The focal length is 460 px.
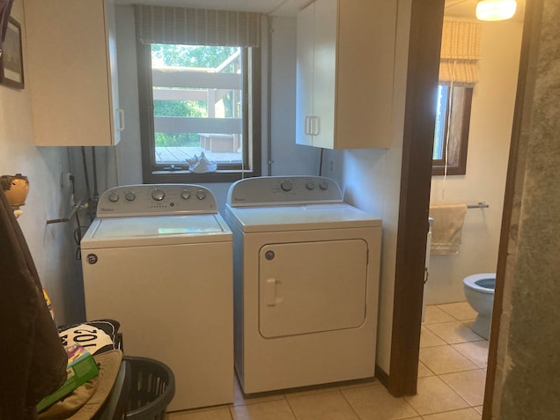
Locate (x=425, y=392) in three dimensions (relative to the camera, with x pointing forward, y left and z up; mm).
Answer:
(2501, -796, -996)

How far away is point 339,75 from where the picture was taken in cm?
232

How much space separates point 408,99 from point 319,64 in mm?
572

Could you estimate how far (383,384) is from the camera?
2569 mm

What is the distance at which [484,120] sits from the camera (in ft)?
11.3

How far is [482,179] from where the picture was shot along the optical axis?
354 cm

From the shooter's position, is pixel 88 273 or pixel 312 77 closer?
pixel 88 273

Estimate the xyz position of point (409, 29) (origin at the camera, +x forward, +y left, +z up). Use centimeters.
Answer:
(218, -62, 86)

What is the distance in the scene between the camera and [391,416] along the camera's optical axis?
2294 millimetres

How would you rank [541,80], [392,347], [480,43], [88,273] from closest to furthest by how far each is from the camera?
[541,80] → [88,273] → [392,347] → [480,43]

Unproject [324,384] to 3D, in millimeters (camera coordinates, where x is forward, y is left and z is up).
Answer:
(2562, -249, -976)

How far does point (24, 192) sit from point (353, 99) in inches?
62.4

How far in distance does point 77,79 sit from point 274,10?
4.40 feet

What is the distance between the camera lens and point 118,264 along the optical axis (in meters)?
2.10

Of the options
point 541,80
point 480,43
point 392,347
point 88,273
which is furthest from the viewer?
point 480,43

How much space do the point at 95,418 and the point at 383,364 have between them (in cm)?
175

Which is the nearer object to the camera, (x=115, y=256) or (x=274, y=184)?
(x=115, y=256)

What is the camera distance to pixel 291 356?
8.01 ft

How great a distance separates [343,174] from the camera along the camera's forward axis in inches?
120

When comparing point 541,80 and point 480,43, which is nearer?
point 541,80

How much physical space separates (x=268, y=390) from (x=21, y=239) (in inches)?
71.4

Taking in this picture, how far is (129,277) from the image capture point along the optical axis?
212cm

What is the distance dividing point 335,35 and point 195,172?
129 centimetres
